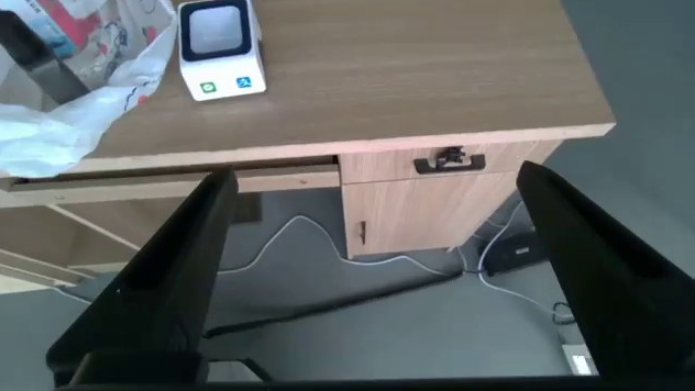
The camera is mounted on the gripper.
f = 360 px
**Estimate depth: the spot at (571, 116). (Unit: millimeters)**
The spot at (571, 116) sits about 463 mm away.

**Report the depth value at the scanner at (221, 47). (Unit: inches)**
17.5 in from the camera.

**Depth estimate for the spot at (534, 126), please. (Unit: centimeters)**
Around 45.7 cm.

